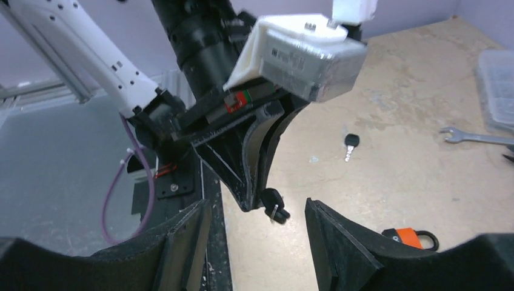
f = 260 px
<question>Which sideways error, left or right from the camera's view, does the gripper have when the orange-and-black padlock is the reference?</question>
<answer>Left</answer>
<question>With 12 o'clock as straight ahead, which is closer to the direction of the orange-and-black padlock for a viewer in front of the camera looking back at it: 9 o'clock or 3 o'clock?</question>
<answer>9 o'clock</answer>
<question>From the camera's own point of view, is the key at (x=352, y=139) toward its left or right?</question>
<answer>Right</answer>
